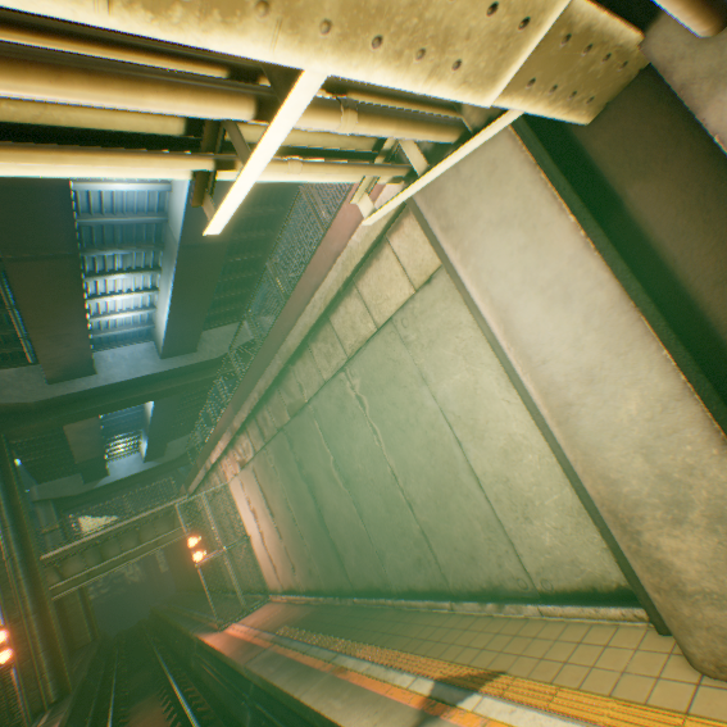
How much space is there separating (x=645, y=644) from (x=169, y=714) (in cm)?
1511

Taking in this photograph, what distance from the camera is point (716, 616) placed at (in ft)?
10.9

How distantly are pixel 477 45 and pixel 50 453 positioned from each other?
142 feet

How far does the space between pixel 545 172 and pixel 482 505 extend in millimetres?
4716

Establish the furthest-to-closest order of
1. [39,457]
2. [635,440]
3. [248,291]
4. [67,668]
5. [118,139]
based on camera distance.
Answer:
[39,457], [248,291], [67,668], [635,440], [118,139]

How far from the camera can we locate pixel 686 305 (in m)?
3.25

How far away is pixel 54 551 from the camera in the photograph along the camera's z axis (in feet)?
69.3

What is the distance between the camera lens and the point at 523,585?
601 centimetres

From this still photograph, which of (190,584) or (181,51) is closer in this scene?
(181,51)

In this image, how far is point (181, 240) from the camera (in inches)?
645

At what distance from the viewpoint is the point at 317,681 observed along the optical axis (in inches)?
287

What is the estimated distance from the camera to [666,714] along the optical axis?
337 cm

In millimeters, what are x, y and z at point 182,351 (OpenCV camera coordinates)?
(-11014, -730, 25369)

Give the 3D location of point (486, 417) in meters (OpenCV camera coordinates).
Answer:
(1.75, 0.76, 5.79)

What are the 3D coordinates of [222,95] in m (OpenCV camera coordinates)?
(-0.81, -1.55, 2.36)

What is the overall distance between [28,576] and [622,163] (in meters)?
25.8

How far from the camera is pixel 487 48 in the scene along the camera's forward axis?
2200 mm

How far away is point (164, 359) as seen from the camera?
24929 millimetres

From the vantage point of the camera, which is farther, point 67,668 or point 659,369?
point 67,668

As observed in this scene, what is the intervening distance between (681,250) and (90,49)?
13.6 feet

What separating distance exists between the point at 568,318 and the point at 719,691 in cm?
329

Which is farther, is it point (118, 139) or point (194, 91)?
point (118, 139)

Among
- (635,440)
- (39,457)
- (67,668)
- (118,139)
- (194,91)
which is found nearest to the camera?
(194,91)
